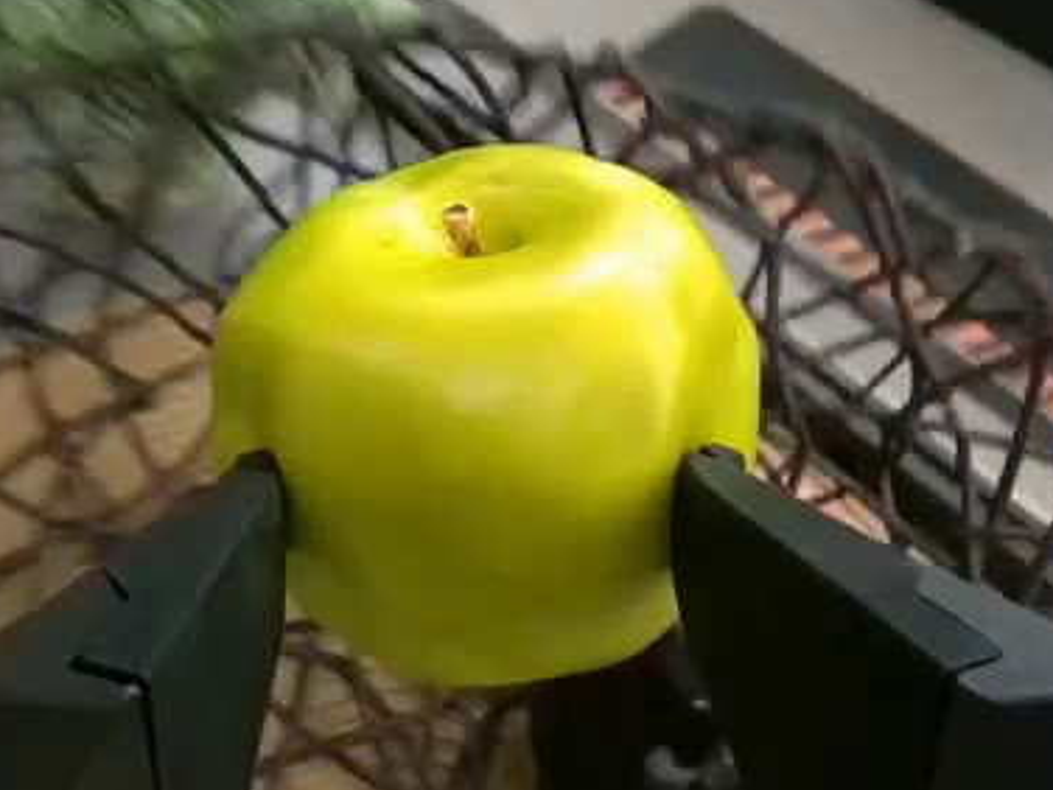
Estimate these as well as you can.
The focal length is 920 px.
The width across the yellow-green apple at column 483, row 410 works out to 6.5 cm.
Relative to the camera, the yellow-green apple at column 483, row 410 sits at a depth of 9.0 cm.
